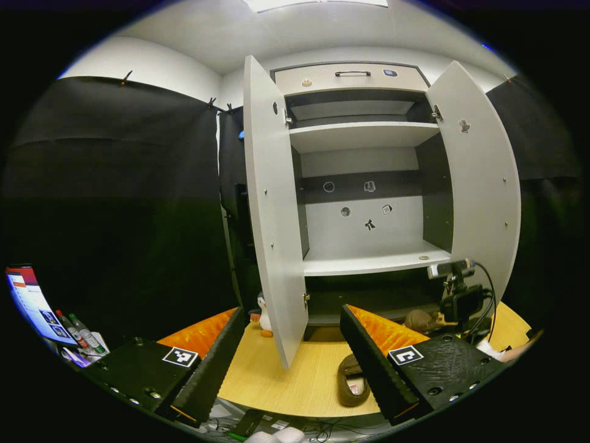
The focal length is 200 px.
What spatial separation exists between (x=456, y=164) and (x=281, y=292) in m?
0.53

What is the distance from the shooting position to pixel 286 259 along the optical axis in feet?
1.22

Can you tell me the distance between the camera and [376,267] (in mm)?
483

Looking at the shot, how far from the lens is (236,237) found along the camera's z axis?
111.4cm

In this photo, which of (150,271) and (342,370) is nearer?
(342,370)

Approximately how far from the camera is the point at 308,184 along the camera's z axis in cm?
73.9

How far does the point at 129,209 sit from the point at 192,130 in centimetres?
58.3

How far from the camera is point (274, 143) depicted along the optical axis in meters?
0.36

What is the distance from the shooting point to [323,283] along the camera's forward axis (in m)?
0.75

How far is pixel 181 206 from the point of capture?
823 millimetres

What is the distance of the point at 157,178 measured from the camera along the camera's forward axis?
69.3 centimetres

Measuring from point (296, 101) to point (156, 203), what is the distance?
71.6cm

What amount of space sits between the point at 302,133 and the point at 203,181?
686mm

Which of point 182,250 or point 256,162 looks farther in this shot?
point 182,250

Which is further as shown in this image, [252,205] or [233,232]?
[233,232]

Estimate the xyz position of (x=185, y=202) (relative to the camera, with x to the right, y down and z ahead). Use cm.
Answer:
(-52.9, -10.8, 84.6)

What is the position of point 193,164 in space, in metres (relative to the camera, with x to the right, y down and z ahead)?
(-0.526, -0.335, 0.882)
